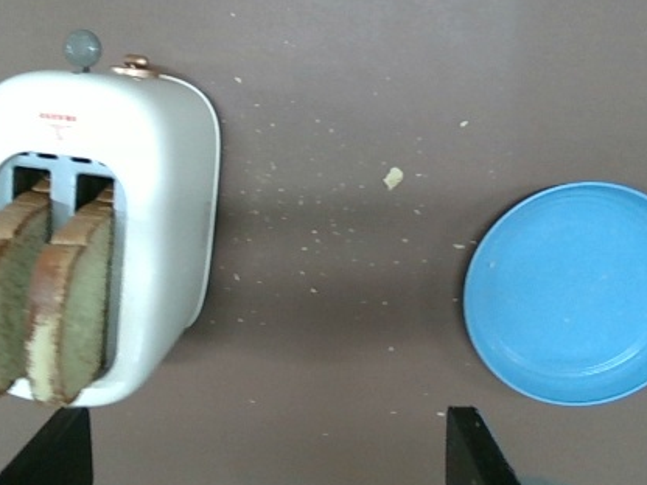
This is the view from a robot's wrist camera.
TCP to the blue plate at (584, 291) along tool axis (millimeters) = 356
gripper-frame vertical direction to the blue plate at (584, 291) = down
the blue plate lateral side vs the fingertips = right
